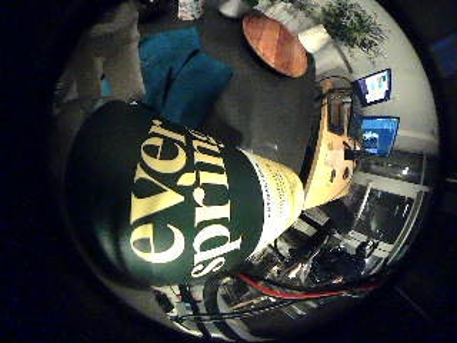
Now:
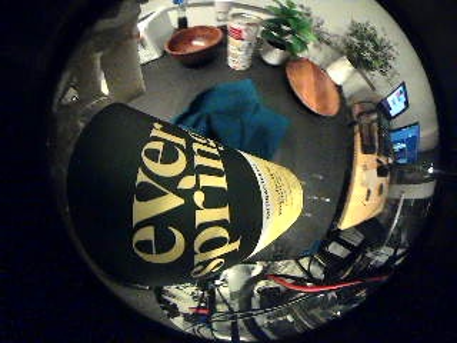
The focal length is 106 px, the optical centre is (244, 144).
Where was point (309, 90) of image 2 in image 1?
[268, 46]
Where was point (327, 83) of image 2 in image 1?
[295, 46]
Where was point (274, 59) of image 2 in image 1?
[231, 10]
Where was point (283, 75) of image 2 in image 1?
[239, 27]
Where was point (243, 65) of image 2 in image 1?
[191, 14]
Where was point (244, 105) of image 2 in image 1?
[179, 50]
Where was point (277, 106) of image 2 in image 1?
[223, 55]
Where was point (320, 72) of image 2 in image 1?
[288, 34]
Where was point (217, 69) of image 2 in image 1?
[164, 22]
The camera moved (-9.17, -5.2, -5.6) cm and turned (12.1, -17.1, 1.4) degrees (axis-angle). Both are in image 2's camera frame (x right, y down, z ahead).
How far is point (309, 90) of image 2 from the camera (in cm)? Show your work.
Same point in image 1: (268, 46)
Lens distortion: too large to triangulate
Depth ≈ 31.7 cm
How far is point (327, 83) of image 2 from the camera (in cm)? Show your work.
Same point in image 1: (295, 46)
Lens distortion: too large to triangulate
Depth ≈ 34.2 cm
